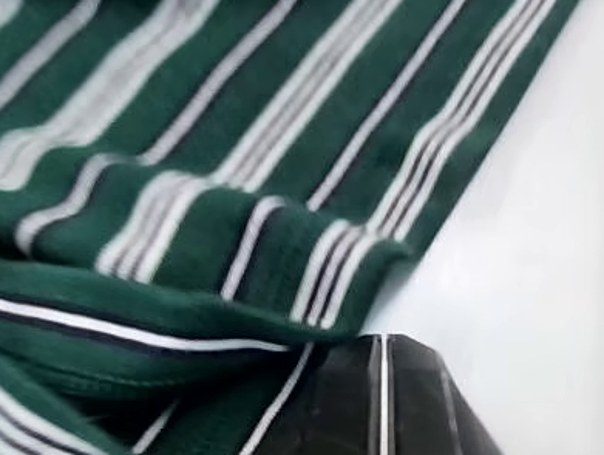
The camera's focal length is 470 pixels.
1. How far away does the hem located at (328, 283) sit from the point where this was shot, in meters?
0.110 m
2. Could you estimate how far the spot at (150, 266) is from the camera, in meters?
0.111 m
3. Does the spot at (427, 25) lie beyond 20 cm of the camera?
no
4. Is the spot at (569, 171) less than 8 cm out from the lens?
no
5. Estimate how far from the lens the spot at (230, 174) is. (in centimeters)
13.1 cm
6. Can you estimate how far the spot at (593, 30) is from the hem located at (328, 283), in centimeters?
12.7 cm
